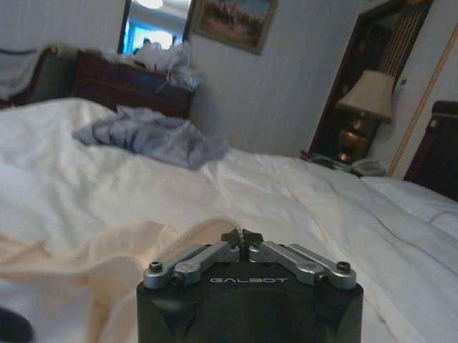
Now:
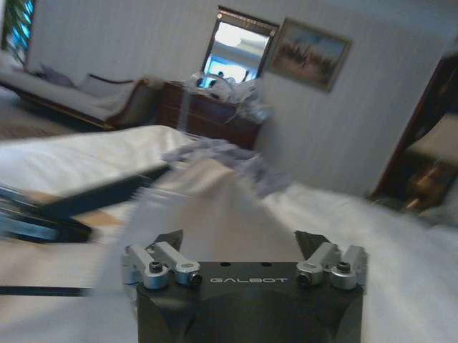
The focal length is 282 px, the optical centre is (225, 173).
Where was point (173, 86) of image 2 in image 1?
[88, 54]
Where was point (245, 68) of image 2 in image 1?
[172, 34]
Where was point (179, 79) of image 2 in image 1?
[94, 47]
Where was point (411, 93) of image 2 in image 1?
[335, 52]
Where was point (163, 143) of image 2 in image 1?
[75, 119]
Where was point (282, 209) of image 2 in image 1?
[220, 178]
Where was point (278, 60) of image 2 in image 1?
[205, 21]
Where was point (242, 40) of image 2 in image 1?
[165, 1]
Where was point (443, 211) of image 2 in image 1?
[369, 161]
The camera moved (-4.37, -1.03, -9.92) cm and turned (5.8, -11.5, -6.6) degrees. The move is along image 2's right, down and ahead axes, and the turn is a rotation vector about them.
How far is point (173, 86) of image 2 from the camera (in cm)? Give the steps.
Match in image 1: (88, 54)
Lens distortion: small
Corrected for the turn = (88, 54) rotated by (-5.8, 11.5, 6.6) degrees = (167, 83)
Shift in x = 167 - 173 = -6 px, too small to triangulate
Estimated depth ~ 306.2 cm
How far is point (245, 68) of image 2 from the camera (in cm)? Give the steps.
Match in image 1: (172, 34)
Lens distortion: small
Corrected for the turn = (172, 34) rotated by (-5.8, 11.5, 6.6) degrees = (244, 68)
Shift in x = 244 - 245 = -1 px, too small to triangulate
Estimated depth ~ 336.8 cm
